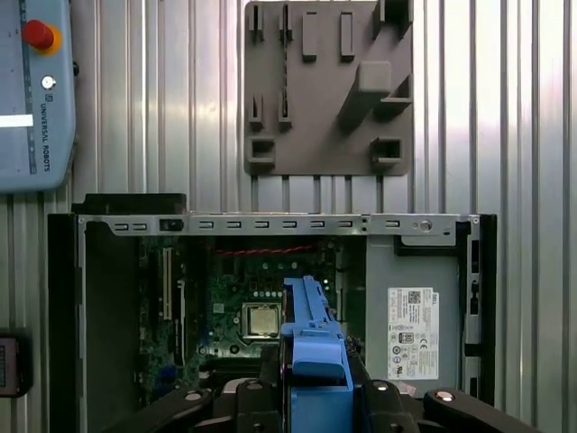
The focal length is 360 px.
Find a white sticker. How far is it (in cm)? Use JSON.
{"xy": [410, 321], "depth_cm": 29.7}
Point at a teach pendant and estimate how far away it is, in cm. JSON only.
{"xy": [32, 90], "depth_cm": 41.4}
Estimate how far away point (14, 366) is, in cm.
44.7
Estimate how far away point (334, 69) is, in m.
0.441
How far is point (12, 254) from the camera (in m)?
0.459
